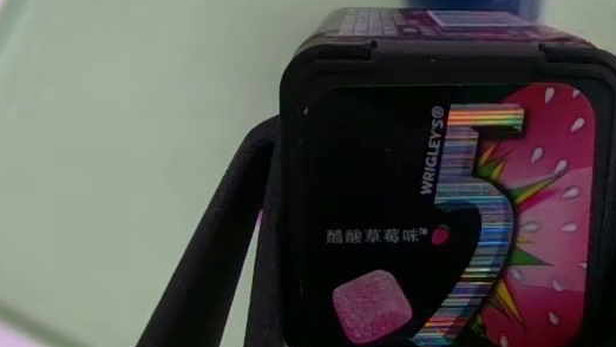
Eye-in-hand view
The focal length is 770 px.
The distance between the lens and the green tray located at (120,96) is 40.6cm.
The camera is separated from the small dark box located at (454,208) by 9.9cm.
Relative to the camera, point (320,56) sits at a depth of 9.8cm.
The camera is separated from point (93,105) by 40.9cm.
Point (426,233) is at a depth of 10.0cm.
Point (318,152) sits 9.9cm from the camera.
Of point (76,93) and point (384,335), the more distant from the viewpoint is point (76,93).
Looking through the camera, point (156,282) is about 37.5cm away.
